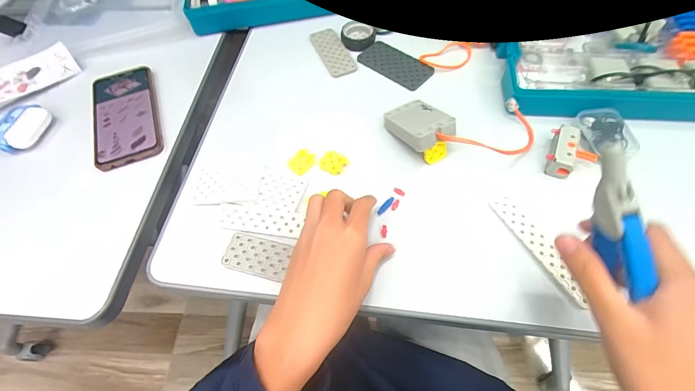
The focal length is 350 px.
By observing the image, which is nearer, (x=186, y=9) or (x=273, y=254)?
(x=273, y=254)

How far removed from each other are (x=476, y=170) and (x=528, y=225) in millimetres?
78

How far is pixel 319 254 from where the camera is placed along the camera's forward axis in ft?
0.875

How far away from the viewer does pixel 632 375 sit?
198mm

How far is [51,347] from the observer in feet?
2.991

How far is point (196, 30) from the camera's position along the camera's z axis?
52.2cm

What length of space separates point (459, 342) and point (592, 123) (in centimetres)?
29.0

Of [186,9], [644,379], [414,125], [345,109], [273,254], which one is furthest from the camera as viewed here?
[186,9]

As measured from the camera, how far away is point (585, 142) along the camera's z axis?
1.235 ft

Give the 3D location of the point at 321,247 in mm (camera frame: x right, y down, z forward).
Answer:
(-20, 40, 269)

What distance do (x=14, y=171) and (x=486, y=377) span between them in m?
0.624

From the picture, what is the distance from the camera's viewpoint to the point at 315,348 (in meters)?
0.242

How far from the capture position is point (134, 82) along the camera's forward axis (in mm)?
473

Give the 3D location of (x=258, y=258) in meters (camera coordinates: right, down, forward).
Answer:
(-0.087, 0.061, 0.340)

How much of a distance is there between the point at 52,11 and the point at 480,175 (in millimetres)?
714

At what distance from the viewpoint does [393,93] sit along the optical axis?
446 millimetres

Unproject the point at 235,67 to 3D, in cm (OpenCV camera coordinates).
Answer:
(-15.8, -18.0, 49.5)

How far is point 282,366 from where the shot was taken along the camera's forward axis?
23.7 centimetres

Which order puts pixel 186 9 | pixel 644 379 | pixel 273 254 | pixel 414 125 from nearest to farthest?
pixel 644 379, pixel 273 254, pixel 414 125, pixel 186 9

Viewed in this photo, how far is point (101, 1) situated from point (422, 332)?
714 millimetres

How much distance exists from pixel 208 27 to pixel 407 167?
0.378 metres

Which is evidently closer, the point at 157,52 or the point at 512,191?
the point at 512,191

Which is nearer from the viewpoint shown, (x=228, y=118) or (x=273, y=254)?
(x=273, y=254)
